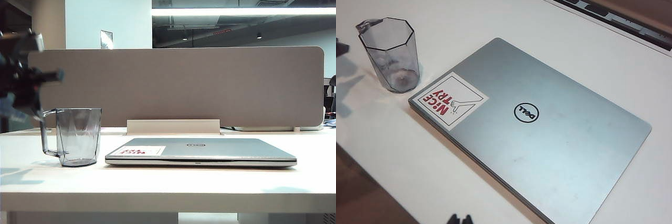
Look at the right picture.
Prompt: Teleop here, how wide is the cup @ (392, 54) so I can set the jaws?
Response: 74 mm

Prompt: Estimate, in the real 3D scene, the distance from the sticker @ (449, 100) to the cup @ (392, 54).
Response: 111 mm

